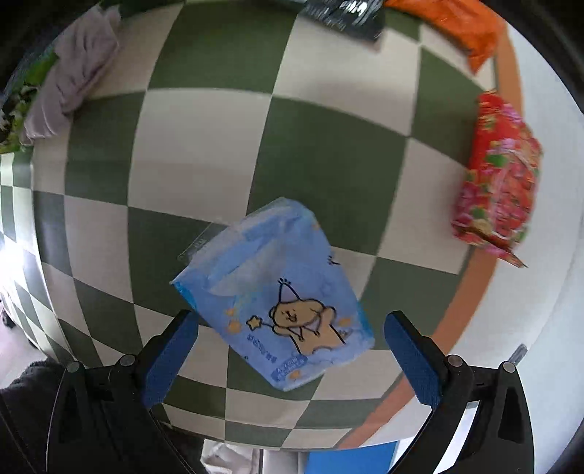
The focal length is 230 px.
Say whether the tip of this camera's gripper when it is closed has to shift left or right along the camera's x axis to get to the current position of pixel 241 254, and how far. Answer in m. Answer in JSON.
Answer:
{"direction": "left", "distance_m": 0.024}

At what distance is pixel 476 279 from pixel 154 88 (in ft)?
0.994

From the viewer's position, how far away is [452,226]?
0.138 meters

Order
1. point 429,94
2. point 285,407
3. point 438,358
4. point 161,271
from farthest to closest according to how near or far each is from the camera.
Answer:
point 285,407 → point 161,271 → point 429,94 → point 438,358

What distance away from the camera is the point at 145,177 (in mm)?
125

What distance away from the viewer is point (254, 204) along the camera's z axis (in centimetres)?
13.3

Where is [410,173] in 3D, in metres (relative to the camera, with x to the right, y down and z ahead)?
(0.078, -0.049, 0.126)

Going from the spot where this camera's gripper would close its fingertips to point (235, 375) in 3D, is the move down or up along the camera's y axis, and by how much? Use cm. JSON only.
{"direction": "down", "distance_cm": 8.6}

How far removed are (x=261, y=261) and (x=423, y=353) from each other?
81 mm

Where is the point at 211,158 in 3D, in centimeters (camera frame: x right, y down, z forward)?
(-4.8, -5.4, 12.3)

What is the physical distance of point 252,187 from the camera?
0.130 m

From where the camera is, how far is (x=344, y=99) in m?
0.111

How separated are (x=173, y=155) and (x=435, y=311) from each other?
23.9 cm

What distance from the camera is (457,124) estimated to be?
4.39 inches

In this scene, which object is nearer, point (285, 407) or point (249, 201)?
point (249, 201)

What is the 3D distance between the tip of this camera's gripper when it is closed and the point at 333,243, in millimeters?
49

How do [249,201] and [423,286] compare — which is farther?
[423,286]

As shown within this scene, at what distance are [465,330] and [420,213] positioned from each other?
161 mm

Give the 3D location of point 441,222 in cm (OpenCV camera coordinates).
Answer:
(11.1, -1.8, 13.7)

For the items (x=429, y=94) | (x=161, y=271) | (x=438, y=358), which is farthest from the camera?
(x=161, y=271)

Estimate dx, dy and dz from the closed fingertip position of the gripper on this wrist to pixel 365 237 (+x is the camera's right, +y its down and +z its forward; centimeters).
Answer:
(4.8, -4.3, 1.2)

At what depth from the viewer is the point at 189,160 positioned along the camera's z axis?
123 millimetres

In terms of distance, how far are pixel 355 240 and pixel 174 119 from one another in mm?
143

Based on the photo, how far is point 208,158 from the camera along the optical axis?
0.123 meters

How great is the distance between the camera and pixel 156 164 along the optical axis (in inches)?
4.80

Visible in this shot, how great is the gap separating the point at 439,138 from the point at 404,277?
0.345ft

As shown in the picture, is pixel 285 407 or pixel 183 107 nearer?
pixel 183 107
